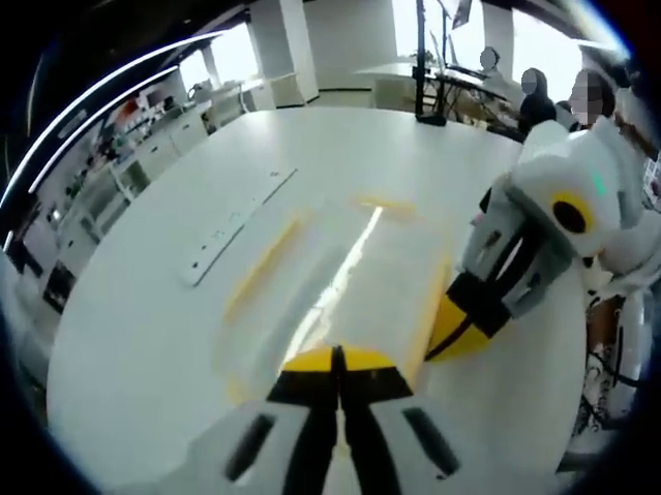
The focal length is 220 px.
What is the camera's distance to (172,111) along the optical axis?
2.630m

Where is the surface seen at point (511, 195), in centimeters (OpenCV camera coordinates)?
(11.5, -3.3, 10.0)

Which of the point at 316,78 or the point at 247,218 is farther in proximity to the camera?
the point at 316,78

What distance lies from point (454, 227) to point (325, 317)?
0.723ft

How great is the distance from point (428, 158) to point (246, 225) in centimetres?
38.8

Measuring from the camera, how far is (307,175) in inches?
16.01

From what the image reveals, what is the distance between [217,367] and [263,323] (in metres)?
0.080

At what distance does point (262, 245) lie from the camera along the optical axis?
1.001 feet

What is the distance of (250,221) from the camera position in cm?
34.3

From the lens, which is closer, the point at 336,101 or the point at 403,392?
the point at 403,392

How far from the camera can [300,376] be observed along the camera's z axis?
0.271ft

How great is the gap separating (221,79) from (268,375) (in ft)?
20.606

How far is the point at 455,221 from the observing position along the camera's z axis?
0.287 m

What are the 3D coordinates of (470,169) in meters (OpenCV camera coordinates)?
(0.295, -0.165, 0.372)

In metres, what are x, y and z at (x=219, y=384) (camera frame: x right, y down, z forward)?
(-0.125, 0.153, 0.185)

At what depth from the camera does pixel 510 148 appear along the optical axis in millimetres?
446

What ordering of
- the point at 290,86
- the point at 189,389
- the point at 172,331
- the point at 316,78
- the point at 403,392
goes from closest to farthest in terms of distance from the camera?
the point at 403,392 < the point at 189,389 < the point at 172,331 < the point at 290,86 < the point at 316,78

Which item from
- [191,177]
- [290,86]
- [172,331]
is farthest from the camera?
[290,86]

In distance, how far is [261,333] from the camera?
0.729 ft

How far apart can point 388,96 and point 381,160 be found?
216.0 cm

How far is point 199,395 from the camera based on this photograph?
0.175 metres

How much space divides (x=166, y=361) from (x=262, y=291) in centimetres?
17.9

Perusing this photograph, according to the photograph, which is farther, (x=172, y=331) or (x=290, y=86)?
(x=290, y=86)
